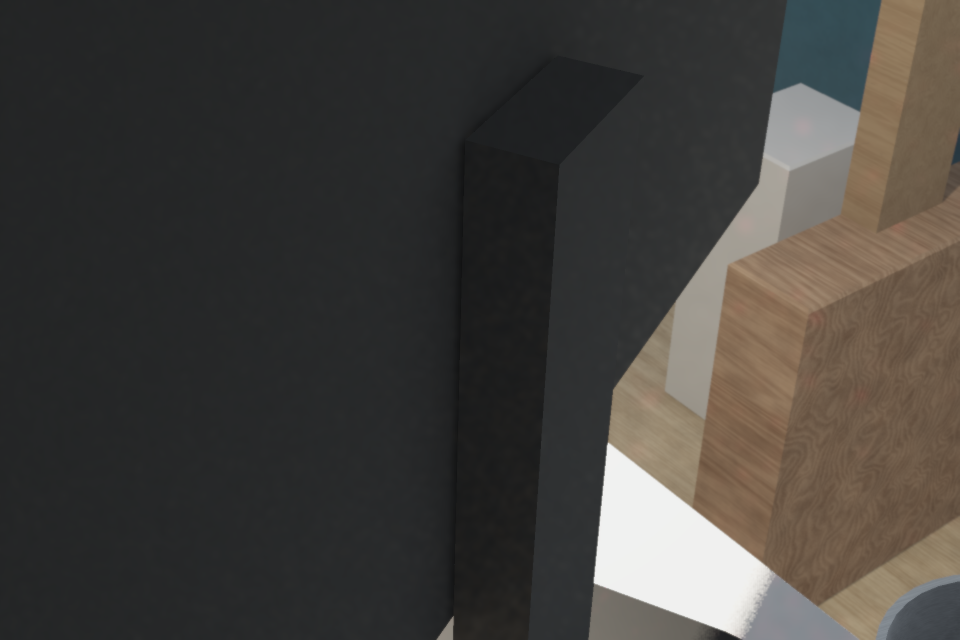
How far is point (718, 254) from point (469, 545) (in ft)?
5.559

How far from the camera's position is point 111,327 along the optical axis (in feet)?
0.828

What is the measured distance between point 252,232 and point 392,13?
6.0 centimetres

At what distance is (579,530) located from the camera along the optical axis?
1.522ft

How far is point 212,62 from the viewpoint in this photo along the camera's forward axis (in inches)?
10.14

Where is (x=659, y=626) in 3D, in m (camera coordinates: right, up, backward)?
(0.072, -0.123, -0.599)

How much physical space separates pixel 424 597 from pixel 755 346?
126.6cm

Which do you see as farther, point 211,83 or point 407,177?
point 407,177

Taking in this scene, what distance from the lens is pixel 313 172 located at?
0.301 metres

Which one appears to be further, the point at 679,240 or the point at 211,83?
the point at 679,240

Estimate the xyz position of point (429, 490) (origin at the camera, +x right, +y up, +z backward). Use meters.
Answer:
(-0.014, -0.047, -0.411)

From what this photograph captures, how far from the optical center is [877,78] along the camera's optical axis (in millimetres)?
1624

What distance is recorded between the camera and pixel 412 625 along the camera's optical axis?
429mm

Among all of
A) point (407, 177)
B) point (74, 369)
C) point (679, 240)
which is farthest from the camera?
point (679, 240)

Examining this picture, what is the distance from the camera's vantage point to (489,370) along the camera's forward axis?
397 millimetres

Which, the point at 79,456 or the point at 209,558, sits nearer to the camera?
the point at 79,456

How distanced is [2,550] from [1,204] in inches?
2.35

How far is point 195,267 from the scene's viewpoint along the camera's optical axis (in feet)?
0.889

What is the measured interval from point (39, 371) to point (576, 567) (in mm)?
266

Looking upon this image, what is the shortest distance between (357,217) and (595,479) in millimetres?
169

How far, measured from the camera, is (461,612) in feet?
1.486

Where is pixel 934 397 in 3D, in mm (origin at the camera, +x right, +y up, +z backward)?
(563, -96, -1854)

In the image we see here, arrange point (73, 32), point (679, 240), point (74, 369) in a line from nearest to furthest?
1. point (73, 32)
2. point (74, 369)
3. point (679, 240)
